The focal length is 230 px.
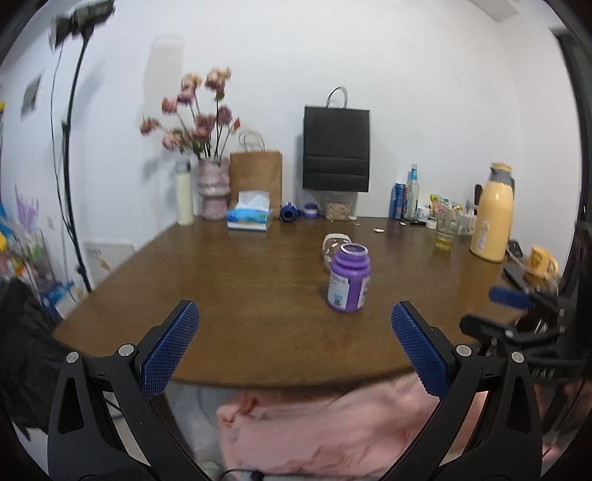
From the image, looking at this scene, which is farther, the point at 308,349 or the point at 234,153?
the point at 234,153

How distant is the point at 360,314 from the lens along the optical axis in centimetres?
33.2

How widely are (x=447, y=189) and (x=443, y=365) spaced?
1.224 metres

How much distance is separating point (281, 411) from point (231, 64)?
1117 mm

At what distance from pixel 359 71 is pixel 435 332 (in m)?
1.056

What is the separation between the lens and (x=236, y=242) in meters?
0.616

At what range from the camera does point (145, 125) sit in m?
0.627

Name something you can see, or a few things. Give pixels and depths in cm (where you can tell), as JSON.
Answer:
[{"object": "cup", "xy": [332, 244]}, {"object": "purple bottle", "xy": [348, 278], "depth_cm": 31.8}]

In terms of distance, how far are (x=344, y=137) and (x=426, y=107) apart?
1.731 ft

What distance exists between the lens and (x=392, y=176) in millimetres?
944

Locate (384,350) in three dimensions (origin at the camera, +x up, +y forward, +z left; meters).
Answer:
(-0.148, 0.254, -0.117)

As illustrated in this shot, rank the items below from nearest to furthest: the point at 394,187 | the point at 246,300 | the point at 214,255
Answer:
the point at 246,300, the point at 214,255, the point at 394,187

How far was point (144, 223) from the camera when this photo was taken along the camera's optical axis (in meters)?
0.920

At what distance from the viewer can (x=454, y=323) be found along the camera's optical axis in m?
0.285

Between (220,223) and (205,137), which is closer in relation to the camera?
(205,137)

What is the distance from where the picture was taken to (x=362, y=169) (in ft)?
2.597

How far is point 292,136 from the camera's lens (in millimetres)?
861

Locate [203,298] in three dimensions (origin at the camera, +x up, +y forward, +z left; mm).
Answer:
(-105, 351, 153)
